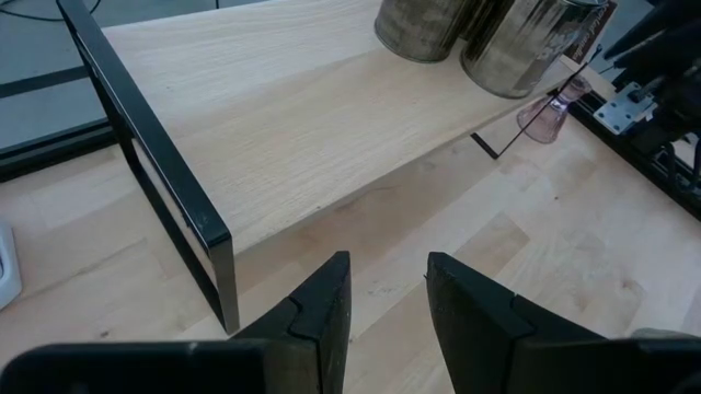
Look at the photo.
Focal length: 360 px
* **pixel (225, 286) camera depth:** 19.9 centimetres
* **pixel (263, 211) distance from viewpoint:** 20.4 centimetres
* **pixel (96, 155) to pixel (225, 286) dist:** 25.8 centimetres
